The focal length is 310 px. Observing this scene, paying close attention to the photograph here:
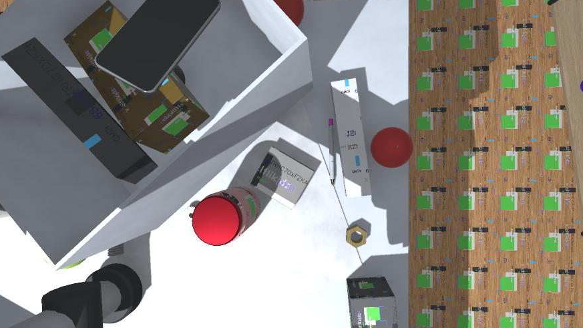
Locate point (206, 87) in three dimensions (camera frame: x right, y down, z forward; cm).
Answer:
(-15.3, -13.7, 55.4)

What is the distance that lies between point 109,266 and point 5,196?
24.6 cm

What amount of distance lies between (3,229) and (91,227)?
12.90 inches

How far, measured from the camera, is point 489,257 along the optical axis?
1.212m

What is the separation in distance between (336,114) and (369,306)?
296 millimetres

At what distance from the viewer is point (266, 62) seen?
0.542m

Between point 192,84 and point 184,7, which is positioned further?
point 192,84

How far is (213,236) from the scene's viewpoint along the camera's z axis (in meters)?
0.425

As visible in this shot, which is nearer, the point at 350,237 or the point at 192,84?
the point at 350,237

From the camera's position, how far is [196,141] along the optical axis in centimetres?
33.4

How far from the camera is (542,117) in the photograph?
1186 mm

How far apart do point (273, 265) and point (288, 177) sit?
16.3 centimetres

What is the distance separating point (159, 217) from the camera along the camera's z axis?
50.9cm

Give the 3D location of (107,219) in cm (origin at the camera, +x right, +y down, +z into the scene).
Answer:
(-20.3, 6.1, 34.4)

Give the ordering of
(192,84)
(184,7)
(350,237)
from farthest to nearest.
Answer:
(192,84), (350,237), (184,7)

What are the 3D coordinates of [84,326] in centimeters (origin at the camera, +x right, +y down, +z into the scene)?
(-30.2, 23.7, 45.3)

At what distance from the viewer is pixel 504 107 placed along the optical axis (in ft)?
3.933

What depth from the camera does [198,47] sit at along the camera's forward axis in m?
0.554

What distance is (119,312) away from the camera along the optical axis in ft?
1.778

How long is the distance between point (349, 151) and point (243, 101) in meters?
0.222

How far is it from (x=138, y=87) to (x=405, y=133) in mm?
373

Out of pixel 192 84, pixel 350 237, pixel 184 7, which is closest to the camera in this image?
pixel 184 7
